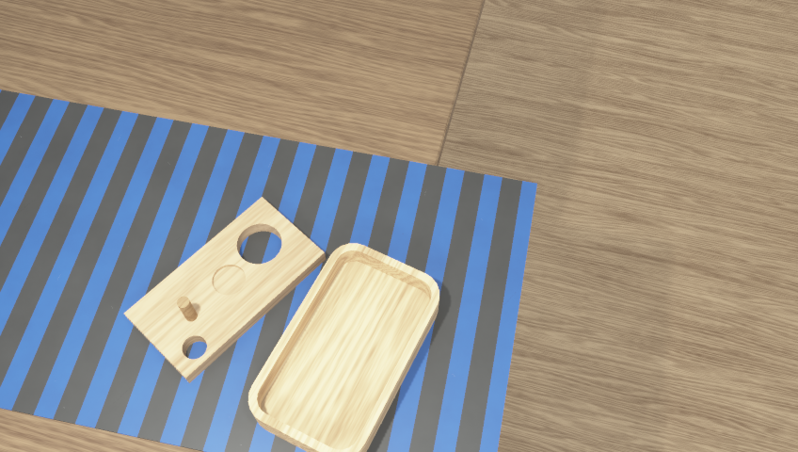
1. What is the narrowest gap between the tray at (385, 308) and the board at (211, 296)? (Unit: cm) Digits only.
1.3
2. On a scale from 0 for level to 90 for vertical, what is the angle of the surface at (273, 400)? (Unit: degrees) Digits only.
0
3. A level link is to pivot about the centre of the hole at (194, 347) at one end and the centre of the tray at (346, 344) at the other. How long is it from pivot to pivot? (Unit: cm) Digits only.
15.0
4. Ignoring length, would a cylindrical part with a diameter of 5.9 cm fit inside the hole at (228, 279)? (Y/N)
N
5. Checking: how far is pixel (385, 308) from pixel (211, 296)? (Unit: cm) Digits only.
17.6
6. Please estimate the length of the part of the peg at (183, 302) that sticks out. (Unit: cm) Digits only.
3.6
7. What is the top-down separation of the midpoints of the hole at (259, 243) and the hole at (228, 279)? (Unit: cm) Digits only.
5.0
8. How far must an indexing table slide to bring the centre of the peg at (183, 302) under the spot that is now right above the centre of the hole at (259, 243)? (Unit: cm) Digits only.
10.1
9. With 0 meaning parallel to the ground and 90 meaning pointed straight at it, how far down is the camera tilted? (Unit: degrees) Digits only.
62
